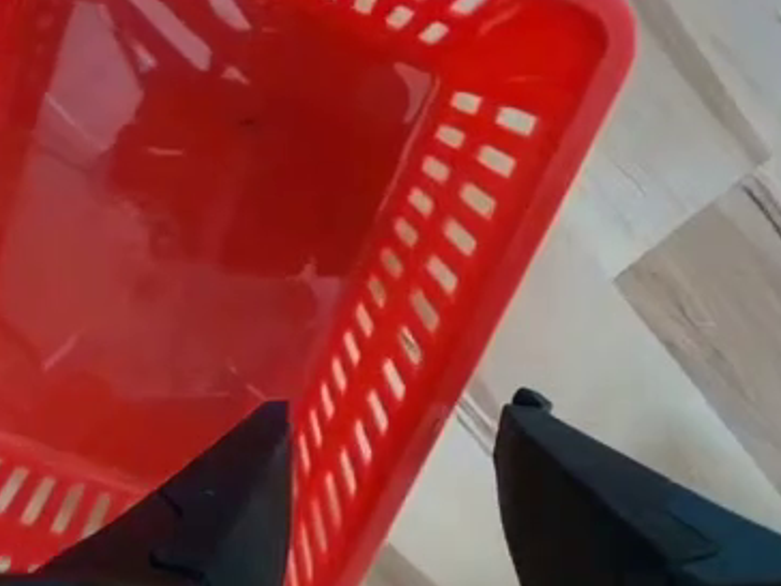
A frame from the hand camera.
Laterally, the red basket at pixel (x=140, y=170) lies away from the gripper tips by 52 mm to the left.
The red basket lies at roughly 152 mm from the camera.
